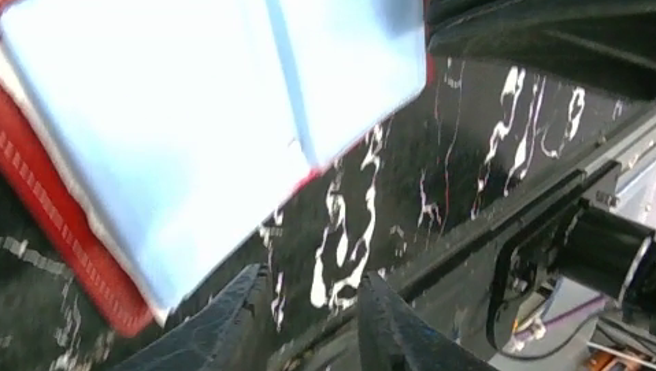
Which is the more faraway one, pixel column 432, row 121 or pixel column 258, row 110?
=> pixel column 432, row 121
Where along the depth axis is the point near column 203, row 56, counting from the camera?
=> approx. 16.0 centimetres
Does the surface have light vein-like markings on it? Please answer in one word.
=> Yes
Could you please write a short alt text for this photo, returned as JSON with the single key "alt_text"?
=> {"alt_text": "Close-up of a pale, flat item with a red border on a dark, marble-patterned surface, with dark gripper parts at the edge of the view."}
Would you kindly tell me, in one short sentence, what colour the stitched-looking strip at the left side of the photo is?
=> The strip at the left side is red.
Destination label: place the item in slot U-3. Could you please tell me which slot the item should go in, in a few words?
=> Slot U-3
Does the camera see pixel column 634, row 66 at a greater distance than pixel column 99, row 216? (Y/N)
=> Y
